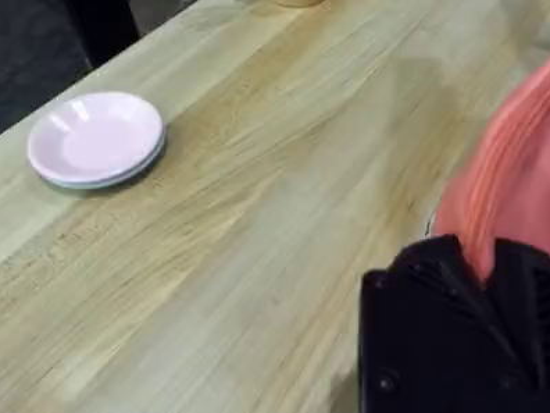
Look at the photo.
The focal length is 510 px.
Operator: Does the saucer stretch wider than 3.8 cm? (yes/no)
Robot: yes
